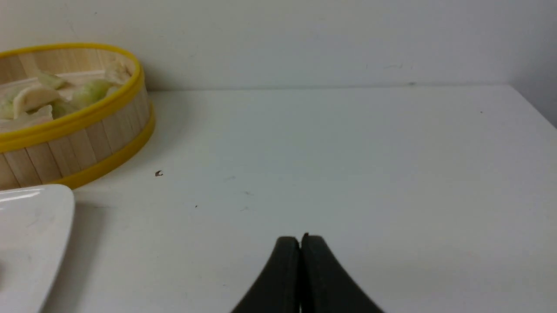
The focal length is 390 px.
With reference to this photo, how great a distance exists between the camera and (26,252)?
32.1cm

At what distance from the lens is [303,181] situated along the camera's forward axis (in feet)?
1.30

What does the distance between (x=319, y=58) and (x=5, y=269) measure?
42.9 cm

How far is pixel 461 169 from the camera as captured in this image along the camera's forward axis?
408 millimetres

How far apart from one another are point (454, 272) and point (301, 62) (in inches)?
14.15

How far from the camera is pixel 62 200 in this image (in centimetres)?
34.8

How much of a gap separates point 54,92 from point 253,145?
237 millimetres

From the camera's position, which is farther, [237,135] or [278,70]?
[278,70]

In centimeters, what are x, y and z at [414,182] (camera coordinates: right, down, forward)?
(12.7, 1.9, 39.2)

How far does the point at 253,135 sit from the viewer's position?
18.61 inches

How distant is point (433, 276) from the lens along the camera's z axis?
0.30m

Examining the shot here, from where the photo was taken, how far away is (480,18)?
1.701 feet

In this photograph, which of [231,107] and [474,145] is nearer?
[474,145]

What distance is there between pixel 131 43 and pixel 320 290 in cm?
54.4

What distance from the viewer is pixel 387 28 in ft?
1.73

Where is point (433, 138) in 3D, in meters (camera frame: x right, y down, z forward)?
(0.170, -0.030, 0.461)

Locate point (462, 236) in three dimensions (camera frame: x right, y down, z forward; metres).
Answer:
(0.146, 0.061, 0.330)

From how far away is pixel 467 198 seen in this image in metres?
0.37

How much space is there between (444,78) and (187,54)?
14.47 inches

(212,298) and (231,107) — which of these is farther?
(231,107)

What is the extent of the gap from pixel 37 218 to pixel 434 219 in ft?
1.15

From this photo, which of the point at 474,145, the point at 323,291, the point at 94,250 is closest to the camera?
the point at 323,291

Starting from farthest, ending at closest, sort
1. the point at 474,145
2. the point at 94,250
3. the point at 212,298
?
the point at 474,145 > the point at 94,250 > the point at 212,298
